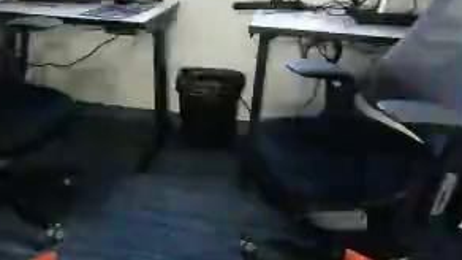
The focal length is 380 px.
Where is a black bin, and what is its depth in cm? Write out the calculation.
Location: (211, 102)
Opposite edges: (210, 68), (210, 148)
Size in pixels = 148 - 68 = 80 px
True size ≈ 44.2 cm
Depth = focal length * true size / size in pixels = 380 * 44.2 / 80 = 209.9 cm
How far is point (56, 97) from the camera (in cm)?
143.3
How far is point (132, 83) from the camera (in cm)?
240.4
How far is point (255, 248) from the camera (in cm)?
149.8
